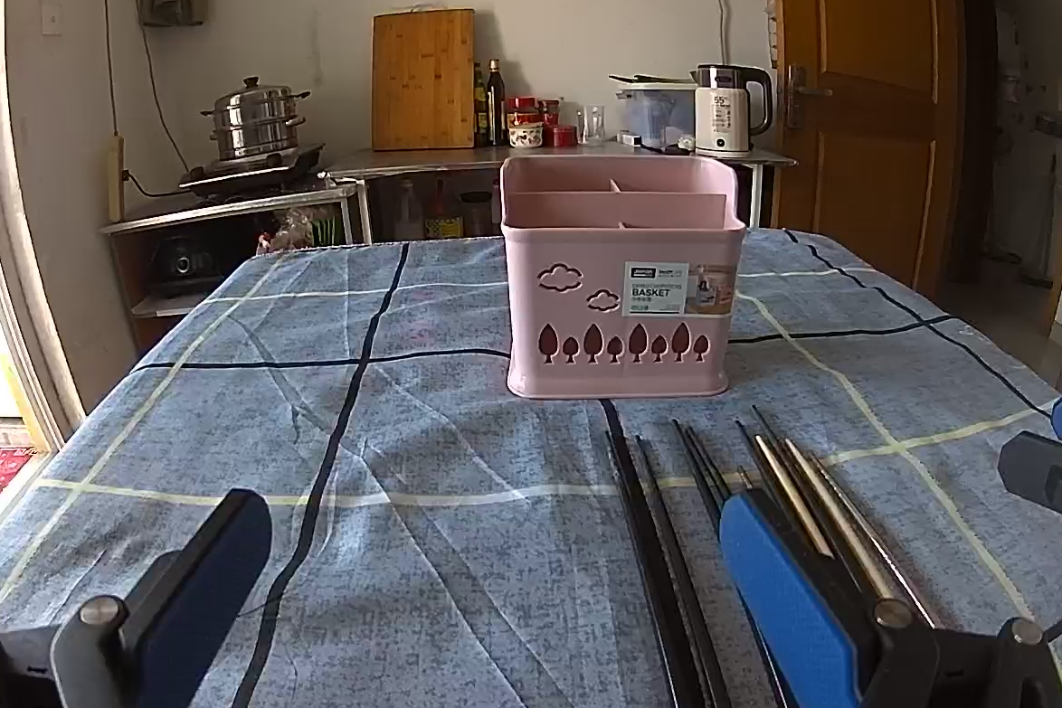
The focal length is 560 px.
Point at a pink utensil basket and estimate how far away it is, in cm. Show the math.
Pixel: (623, 253)
Endpoints: (507, 277), (735, 273)
Size in the image = √((735 - 507)² + (277 - 273)²) = 228 px
True size ≈ 13.9 cm
Distance = focal length · true size / size in the image = 560 · 13.9 / 228 = 34.1 cm
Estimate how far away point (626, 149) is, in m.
1.456
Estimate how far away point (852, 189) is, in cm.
139.7
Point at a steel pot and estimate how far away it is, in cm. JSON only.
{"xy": [256, 122], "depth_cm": 129.7}
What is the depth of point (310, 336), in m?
0.449
